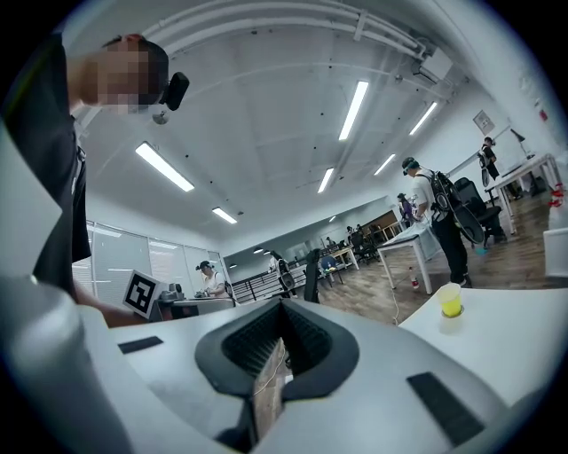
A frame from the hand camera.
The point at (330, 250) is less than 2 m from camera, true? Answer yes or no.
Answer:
no
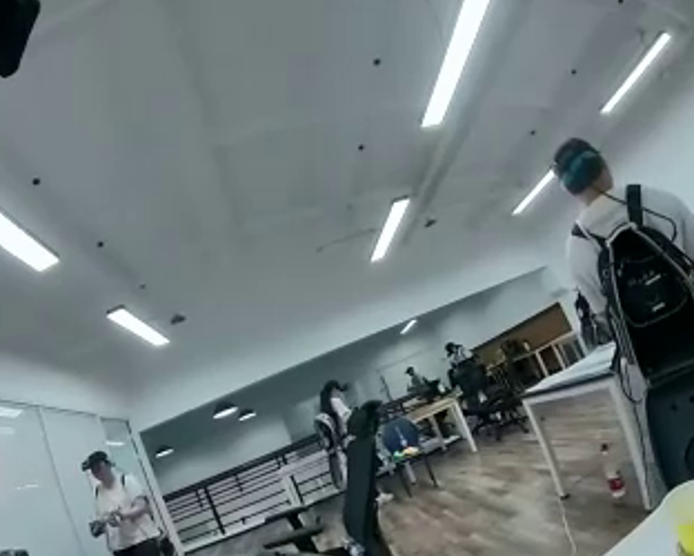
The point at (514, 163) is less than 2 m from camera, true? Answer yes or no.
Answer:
no
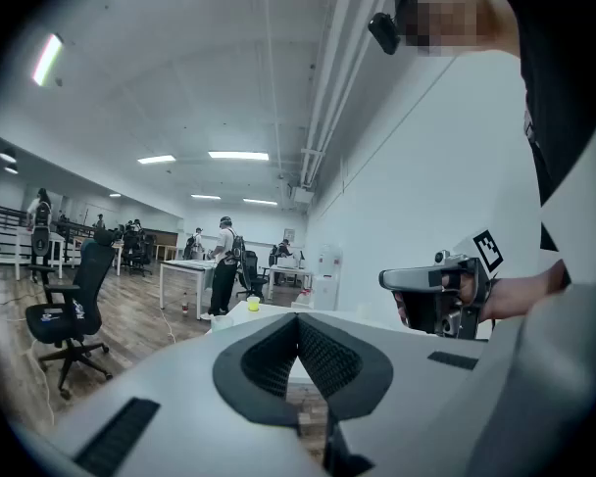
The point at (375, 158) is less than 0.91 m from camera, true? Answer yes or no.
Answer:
no
